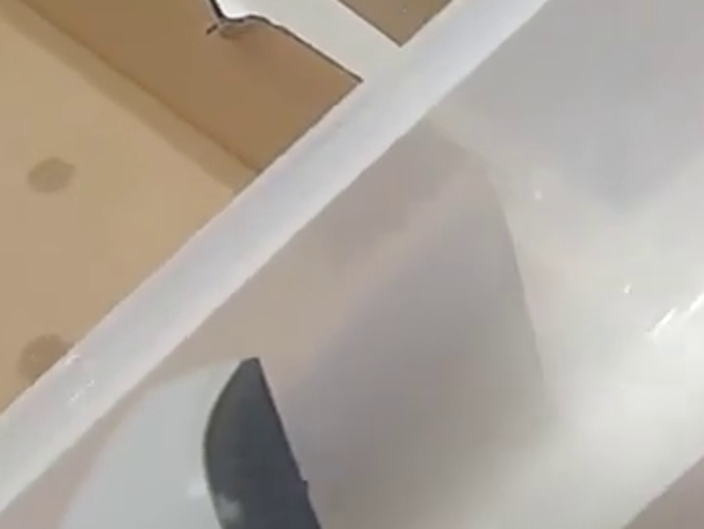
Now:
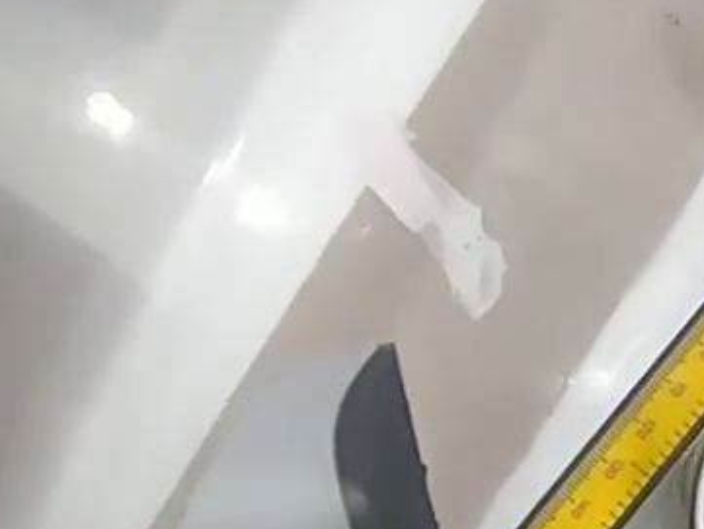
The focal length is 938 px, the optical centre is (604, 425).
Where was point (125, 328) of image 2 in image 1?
[584, 390]
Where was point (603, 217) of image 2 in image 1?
out of view
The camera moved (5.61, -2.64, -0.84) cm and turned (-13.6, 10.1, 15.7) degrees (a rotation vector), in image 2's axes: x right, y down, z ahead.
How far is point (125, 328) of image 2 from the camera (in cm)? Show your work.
Same point in image 1: (584, 390)
Lens distortion: too large to triangulate
Estimated depth ≈ 19.8 cm
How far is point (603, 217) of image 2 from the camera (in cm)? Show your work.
Same point in image 1: out of view, so can't triangulate
Estimated depth ≈ 19.8 cm
